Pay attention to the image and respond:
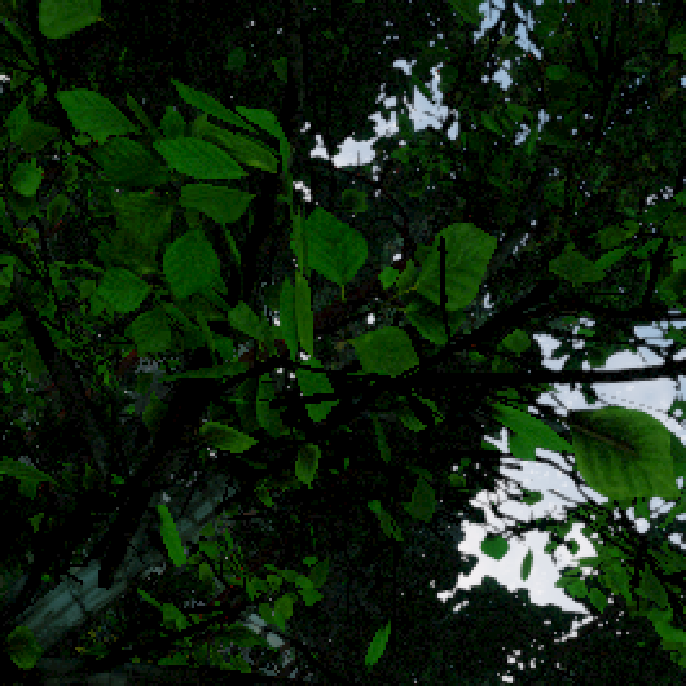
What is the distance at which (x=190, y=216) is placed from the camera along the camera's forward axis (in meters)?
4.02

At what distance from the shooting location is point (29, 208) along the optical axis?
504 cm

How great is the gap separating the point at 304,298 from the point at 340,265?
17.7 inches

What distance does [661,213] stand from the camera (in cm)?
429

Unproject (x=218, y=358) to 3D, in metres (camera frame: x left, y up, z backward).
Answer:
(0.68, -0.08, -4.34)

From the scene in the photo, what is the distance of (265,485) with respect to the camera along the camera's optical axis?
17.5 feet

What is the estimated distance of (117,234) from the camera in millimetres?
4345

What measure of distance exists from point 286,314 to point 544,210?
34.2 meters

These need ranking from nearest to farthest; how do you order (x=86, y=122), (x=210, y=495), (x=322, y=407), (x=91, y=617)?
(x=86, y=122)
(x=322, y=407)
(x=91, y=617)
(x=210, y=495)

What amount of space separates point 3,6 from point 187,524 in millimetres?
3115

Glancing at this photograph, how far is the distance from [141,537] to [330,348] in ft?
131

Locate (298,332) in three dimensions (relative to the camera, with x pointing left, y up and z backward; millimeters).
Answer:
(174, 42, -2988)

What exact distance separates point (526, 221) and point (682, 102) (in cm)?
3945

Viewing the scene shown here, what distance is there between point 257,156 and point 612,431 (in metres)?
1.47

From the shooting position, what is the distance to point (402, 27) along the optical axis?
150 feet

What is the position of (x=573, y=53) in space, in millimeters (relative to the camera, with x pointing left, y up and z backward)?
(-10404, 13479, -39185)

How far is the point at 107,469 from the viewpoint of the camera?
499cm

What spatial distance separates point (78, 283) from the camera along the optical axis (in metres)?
9.34

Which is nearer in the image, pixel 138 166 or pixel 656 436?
pixel 656 436

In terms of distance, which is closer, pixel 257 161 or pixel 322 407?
pixel 257 161

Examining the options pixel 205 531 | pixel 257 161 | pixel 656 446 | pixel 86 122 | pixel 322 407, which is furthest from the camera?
pixel 205 531

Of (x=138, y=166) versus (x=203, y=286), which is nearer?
(x=138, y=166)

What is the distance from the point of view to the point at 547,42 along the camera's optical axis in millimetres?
6695
